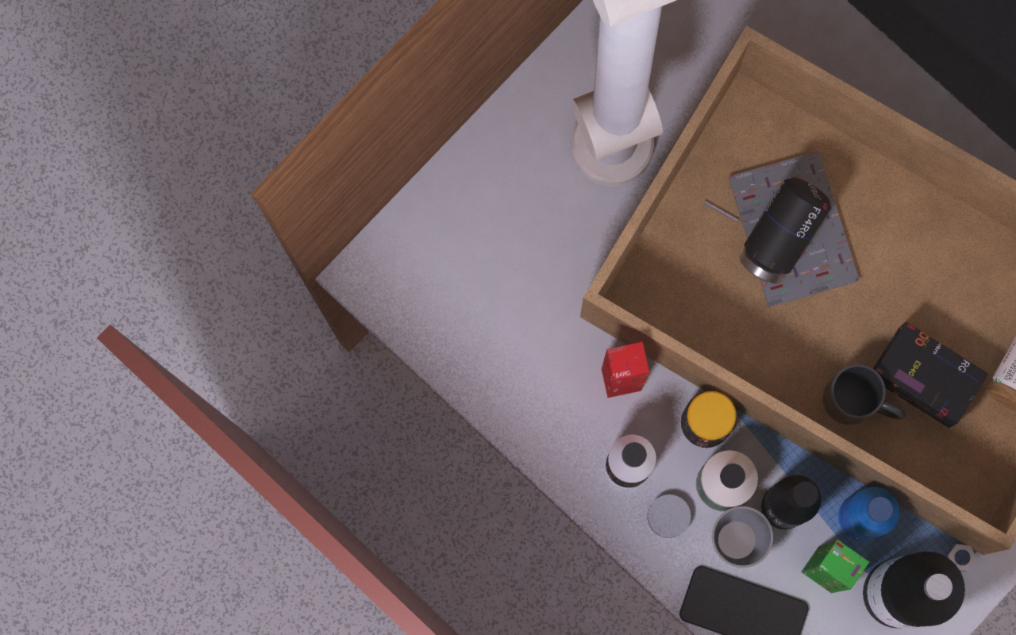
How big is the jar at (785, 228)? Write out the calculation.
Real size ~ 13.4 cm
Edge pixels: (756, 275), (813, 185)
Size in pixels = sqrt((813 - 756)**2 + (275 - 185)**2) = 107 px
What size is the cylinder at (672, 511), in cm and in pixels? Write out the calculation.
Real size ~ 5.5 cm
Edge pixels: (653, 531), (684, 501)
Size in pixels = sqrt((684 - 653)**2 + (531 - 501)**2) = 43 px
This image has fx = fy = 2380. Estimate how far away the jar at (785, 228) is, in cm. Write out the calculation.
Distance = focal length * real size / size in pixels = 2380 * 13.4 / 107 = 298.1 cm
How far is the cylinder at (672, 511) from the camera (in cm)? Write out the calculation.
Distance = focal length * real size / size in pixels = 2380 * 5.5 / 43 = 304.4 cm
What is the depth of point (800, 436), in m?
2.98
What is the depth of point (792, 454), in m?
3.07
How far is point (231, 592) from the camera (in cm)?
375.0
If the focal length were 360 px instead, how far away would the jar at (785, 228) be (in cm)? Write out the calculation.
Distance = focal length * real size / size in pixels = 360 * 13.4 / 107 = 45.1 cm
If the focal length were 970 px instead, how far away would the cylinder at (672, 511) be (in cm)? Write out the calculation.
Distance = focal length * real size / size in pixels = 970 * 5.5 / 43 = 124.1 cm
